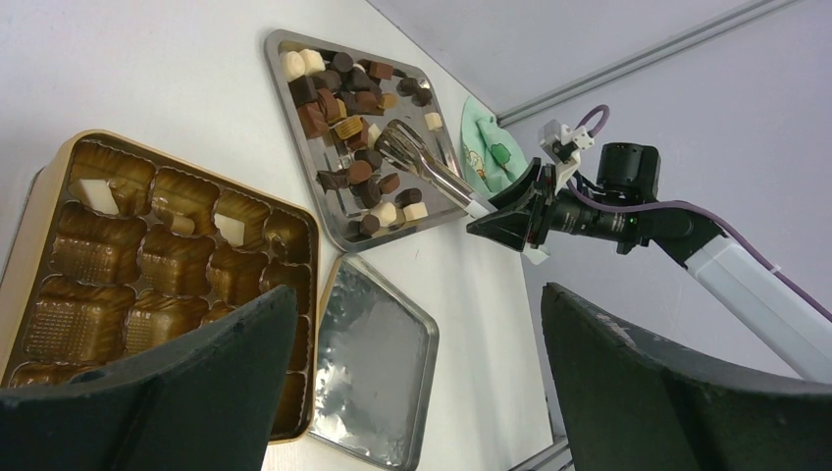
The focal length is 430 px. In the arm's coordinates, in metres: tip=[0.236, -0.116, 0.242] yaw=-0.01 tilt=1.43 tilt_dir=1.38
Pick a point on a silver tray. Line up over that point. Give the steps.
Silver tray: pixel (325, 154)
Going straight down, the gripper lands at: (136, 362)
Offset right in the picture ~ 0.131 m
Offset up in the picture ~ 0.245 m
Picture right, in the arm's axes = (cos(yaw), sin(yaw)) = (cos(-0.01), sin(-0.01)) = (1.000, -0.010)
Picture up, in the arm's axes = (-sin(yaw), cos(yaw)) = (0.010, 1.000)
Move = offset right * picture right + offset up * picture up = 0.131 * (1.000, -0.010) + 0.245 * (0.010, 1.000) = (0.133, 0.244) m
Goal = tip + move = (0.236, -0.116) + (0.133, 0.244) = (0.369, 0.128) m
Distance to move = sqrt(0.133**2 + 0.244**2) = 0.278 m
Lined up to begin with (within 0.02 m)? 0.278 >= 0.02, so no
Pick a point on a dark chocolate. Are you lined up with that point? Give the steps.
Dark chocolate: pixel (301, 85)
Going straight down, the gripper lands at: (136, 362)
Offset right in the picture ~ 0.075 m
Offset up in the picture ~ 0.294 m
Picture right, in the arm's axes = (cos(yaw), sin(yaw)) = (cos(-0.01), sin(-0.01)) = (1.000, -0.010)
Picture up, in the arm's axes = (-sin(yaw), cos(yaw)) = (0.010, 1.000)
Move = offset right * picture right + offset up * picture up = 0.075 * (1.000, -0.010) + 0.294 * (0.010, 1.000) = (0.078, 0.293) m
Goal = tip + move = (0.236, -0.116) + (0.078, 0.293) = (0.314, 0.177) m
Distance to move = sqrt(0.078**2 + 0.293**2) = 0.303 m
Lined up (within 0.02 m)? 0.303 >= 0.02, so no
